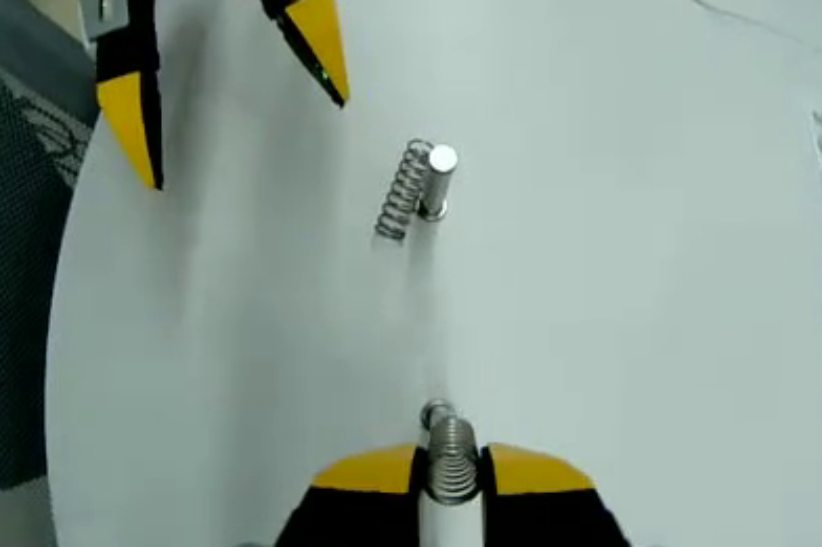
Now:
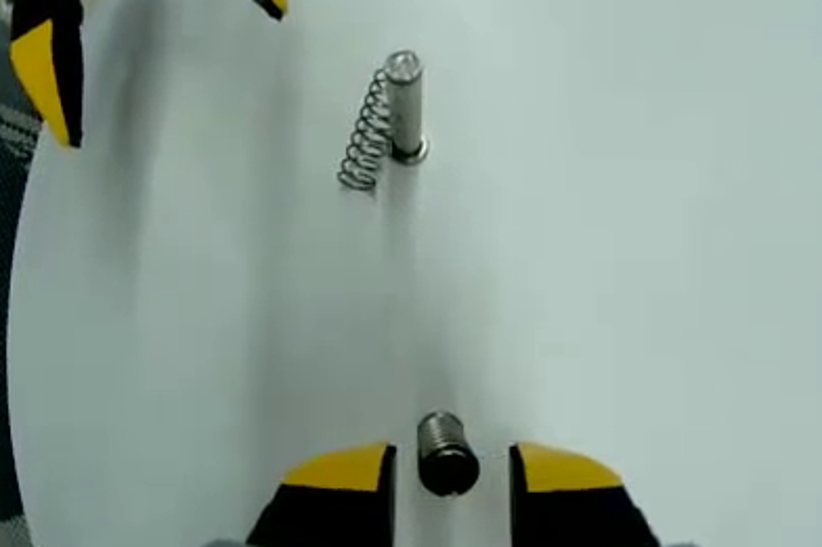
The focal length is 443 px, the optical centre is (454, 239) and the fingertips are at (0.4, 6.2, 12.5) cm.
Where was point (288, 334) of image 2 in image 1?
[323, 353]
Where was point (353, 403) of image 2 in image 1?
[367, 412]
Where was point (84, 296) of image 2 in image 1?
[133, 310]
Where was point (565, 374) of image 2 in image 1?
[541, 394]
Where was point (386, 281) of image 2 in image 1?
[407, 314]
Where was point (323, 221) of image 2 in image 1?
[358, 264]
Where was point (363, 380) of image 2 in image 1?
[382, 392]
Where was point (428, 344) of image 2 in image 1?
[436, 365]
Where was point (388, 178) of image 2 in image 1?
[414, 230]
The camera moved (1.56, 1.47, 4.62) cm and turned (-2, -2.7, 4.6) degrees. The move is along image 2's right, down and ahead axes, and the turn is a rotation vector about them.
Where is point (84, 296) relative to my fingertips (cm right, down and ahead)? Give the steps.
In image 1: (133, 310)
Lens distortion: too large to triangulate
Depth by eye: about 15.0 cm
Right of the camera: about -17.0 cm
Down from the camera: about 2.6 cm
Offset = (right, down, depth) - fingertips = (-17.0, 2.6, 15.0) - (0.4, 6.2, 12.5) = (-17.4, -3.6, 2.5) cm
Between the fingers? no
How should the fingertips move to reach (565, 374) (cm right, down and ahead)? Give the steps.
In image 1: (541, 394)
Lens distortion: small
Corrected for the turn = (541, 394) rotated by (2, 2.7, -4.6) degrees = (573, 370)
Parallax in x = 573 - 565 = 8 px, too small to triangulate
Depth by eye: about 16.0 cm
Right of the camera: about 4.2 cm
Down from the camera: about 5.1 cm
Offset = (right, down, depth) - fingertips = (4.2, 5.1, 16.0) - (0.4, 6.2, 12.5) = (3.8, -1.1, 3.5) cm
Between the fingers? no
